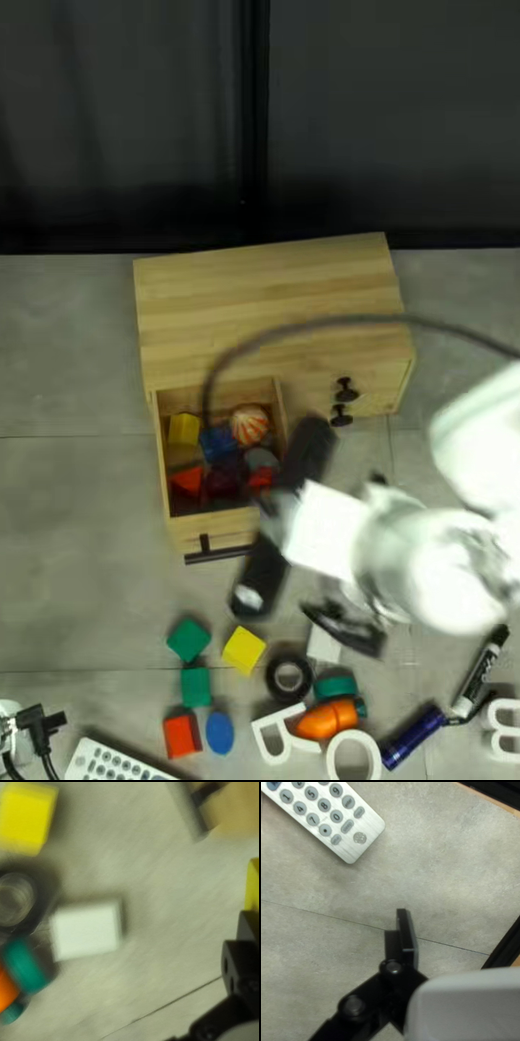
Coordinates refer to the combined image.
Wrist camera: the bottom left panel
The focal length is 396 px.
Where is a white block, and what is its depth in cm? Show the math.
Location: (86, 931)
Edge pixels: (50, 936), (122, 923)
Apparent size = sqrt((122 - 50)^2 + (936 - 923)^2) = 73 px
Physical size ≈ 6.1 cm
Depth = focal length * physical size / apparent size = 396 * 6.1 / 73 = 33.1 cm
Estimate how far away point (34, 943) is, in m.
0.34
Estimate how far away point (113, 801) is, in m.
0.33
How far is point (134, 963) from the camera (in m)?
0.37
